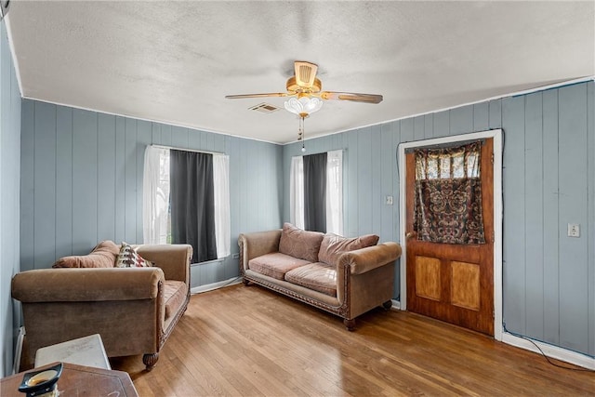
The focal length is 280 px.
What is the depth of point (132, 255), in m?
2.88
